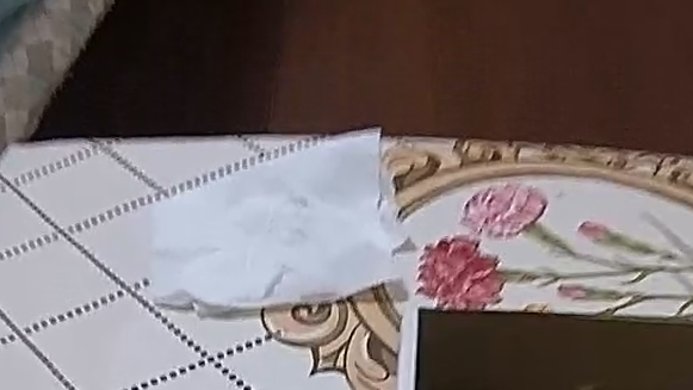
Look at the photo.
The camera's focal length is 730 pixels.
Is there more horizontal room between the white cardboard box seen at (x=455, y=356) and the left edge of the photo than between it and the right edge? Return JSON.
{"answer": "yes"}
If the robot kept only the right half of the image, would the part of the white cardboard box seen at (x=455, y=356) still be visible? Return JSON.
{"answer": "yes"}
